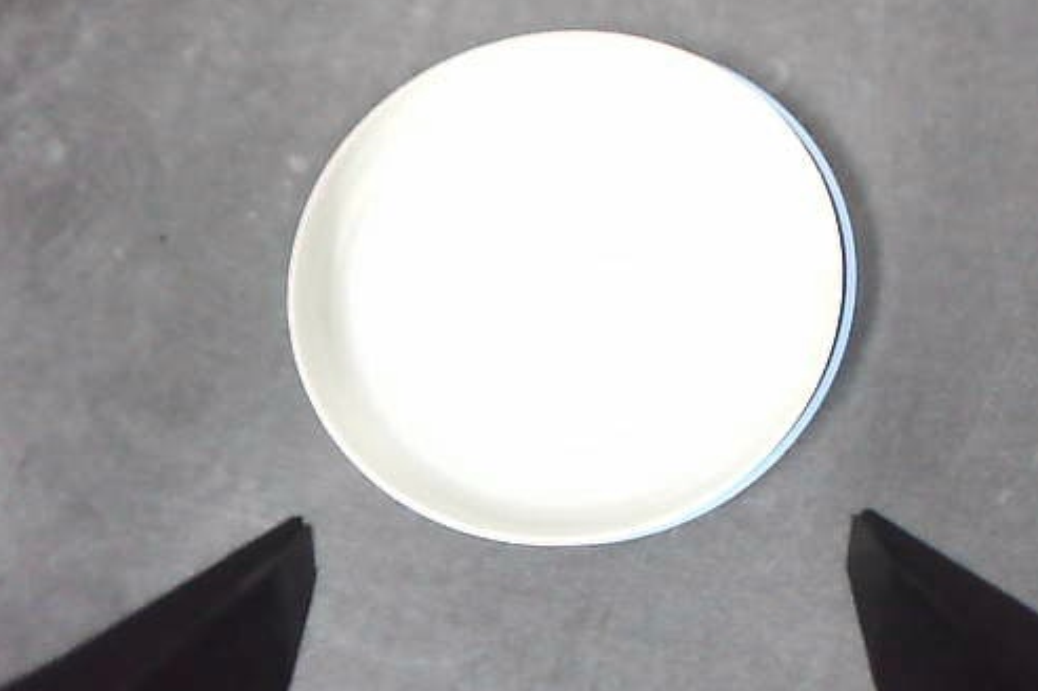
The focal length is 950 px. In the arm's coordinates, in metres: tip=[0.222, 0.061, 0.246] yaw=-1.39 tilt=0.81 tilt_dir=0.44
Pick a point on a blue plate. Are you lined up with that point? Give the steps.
Blue plate: pixel (847, 289)
Where the gripper would land, going straight down: (744, 659)
Gap right in the image ≈ 0.046 m
Gap up in the image ≈ 0.122 m
Image right, in the arm's axes = (cos(yaw), sin(yaw)) = (cos(-1.39), sin(-1.39)) = (0.180, -0.984)
Image up, in the arm's axes = (-sin(yaw), cos(yaw)) = (0.984, 0.180)
Move = gap right * image right + gap up * image up = 0.046 * (0.180, -0.984) + 0.122 * (0.984, 0.180) = (0.128, -0.023) m
Goal = tip + move = (0.222, 0.061) + (0.128, -0.023) = (0.350, 0.038) m
Distance to move = sqrt(0.128^2 + (-0.023)^2) = 0.130 m
Lined up (within 0.02 m)? 0.130 >= 0.02, so no
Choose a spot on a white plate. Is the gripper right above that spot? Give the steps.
White plate: pixel (565, 285)
Where the gripper would land, going straight down: (744, 659)
Gap right in the image ≈ -0.060 m
Gap up in the image ≈ 0.138 m
Image right, in the arm's axes = (cos(yaw), sin(yaw)) = (cos(-1.39), sin(-1.39)) = (0.180, -0.984)
Image up, in the arm's axes = (-sin(yaw), cos(yaw)) = (0.984, 0.180)
Move = gap right * image right + gap up * image up = -0.060 * (0.180, -0.984) + 0.138 * (0.984, 0.180) = (0.125, 0.084) m
Goal = tip + move = (0.222, 0.061) + (0.125, 0.084) = (0.347, 0.145) m
Distance to move = sqrt(0.125^2 + 0.084^2) = 0.151 m
Lined up (within 0.02 m)? 0.151 >= 0.02, so no
